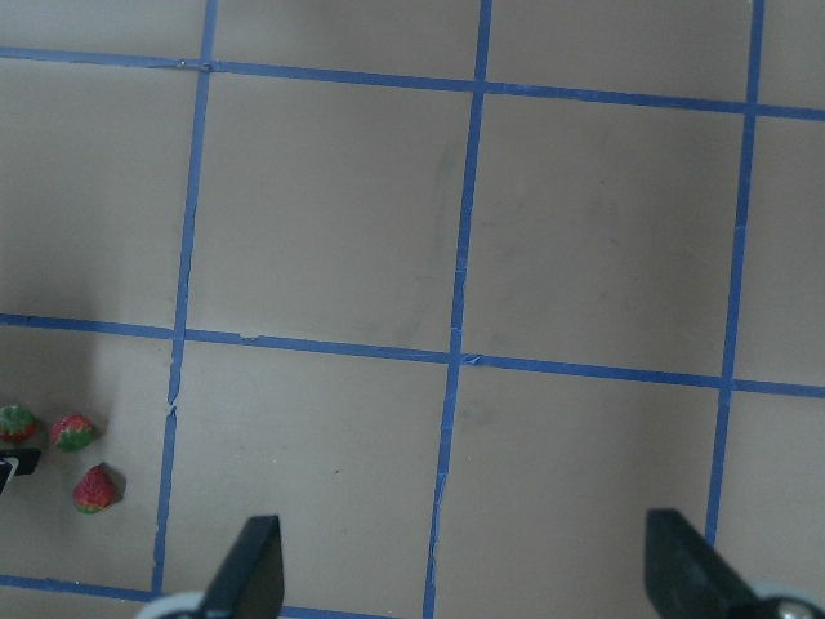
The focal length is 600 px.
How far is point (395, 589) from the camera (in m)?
0.53
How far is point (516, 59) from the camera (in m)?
0.52
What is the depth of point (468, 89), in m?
0.52
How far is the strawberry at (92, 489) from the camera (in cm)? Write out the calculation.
True size ≈ 3.2 cm
Edges: (85, 475), (102, 509)
Apparent size = √((102 - 85)² + (509 - 475)²) = 38 px
Depth = focal length · true size / apparent size = 600 · 3.2 / 38 = 50.5 cm
